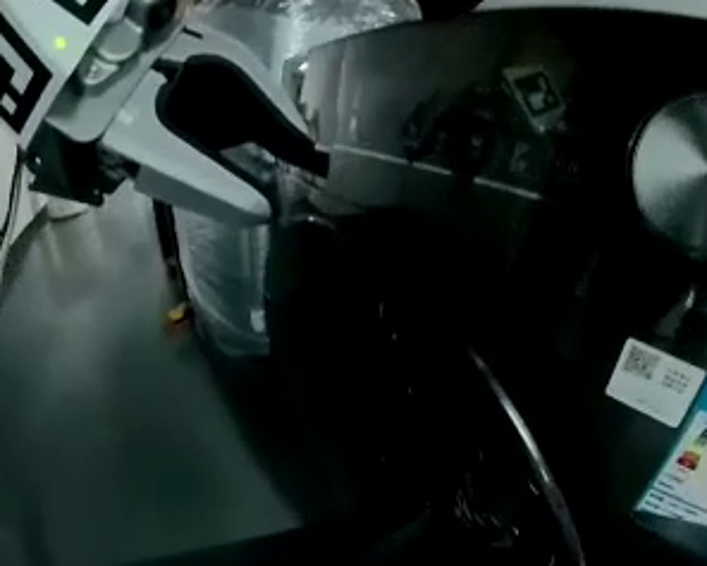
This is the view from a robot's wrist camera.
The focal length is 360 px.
Which is nearer to us in this shot, the spot at (240, 454) or the spot at (242, 77)?
Answer: the spot at (242, 77)
Which is nearer to us in this shot, the spot at (242, 273) or the spot at (266, 96)?
Answer: the spot at (266, 96)
Which is nearer to us in this shot, the spot at (345, 213) or the spot at (404, 101)?
Answer: the spot at (404, 101)
What's the camera depth reading for the spot at (667, 392)? A rough figure will do. Write numbers in words.
Answer: one hundred seven millimetres
What's the as-the-crow-flies distance from the spot at (240, 454) to the spot at (242, 77)? A rough figure will do. Write numbers in words.
Answer: eight hundred ninety-five millimetres
